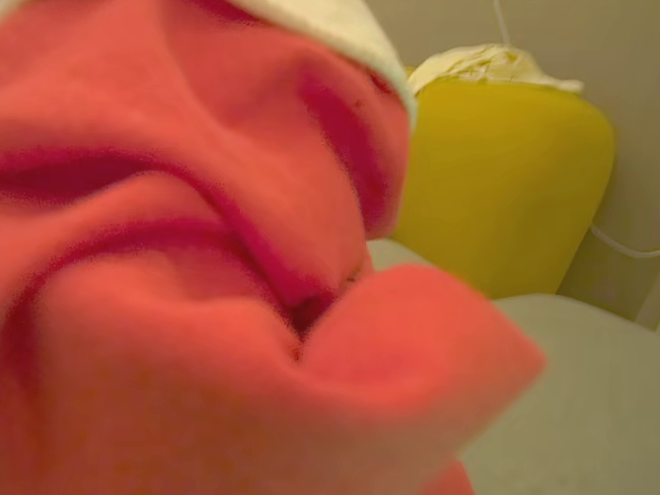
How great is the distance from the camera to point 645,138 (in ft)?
3.35

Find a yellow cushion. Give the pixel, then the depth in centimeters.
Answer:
(495, 178), 89.2 centimeters

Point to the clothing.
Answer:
[120, 308]

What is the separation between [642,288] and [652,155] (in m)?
0.26

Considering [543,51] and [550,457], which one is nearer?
[550,457]

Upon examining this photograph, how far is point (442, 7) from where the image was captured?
1283 millimetres

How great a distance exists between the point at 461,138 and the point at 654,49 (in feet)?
1.34

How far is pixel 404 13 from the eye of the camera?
1358 mm

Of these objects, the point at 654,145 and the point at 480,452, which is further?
the point at 654,145

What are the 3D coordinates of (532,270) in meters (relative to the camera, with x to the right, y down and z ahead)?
(0.367, 0.043, 0.987)

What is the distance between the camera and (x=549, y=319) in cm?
69.6

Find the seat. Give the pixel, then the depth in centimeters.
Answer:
(643, 445), 47.2 centimeters

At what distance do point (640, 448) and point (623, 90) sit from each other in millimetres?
792

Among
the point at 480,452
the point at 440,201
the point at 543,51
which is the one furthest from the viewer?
the point at 543,51

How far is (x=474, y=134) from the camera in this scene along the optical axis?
2.958 ft

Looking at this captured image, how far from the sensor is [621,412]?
1.681ft

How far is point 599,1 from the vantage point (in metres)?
1.04

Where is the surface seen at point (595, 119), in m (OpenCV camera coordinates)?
(0.452, -0.222, 0.935)

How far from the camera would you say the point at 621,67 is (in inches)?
40.56

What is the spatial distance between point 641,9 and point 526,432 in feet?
3.00
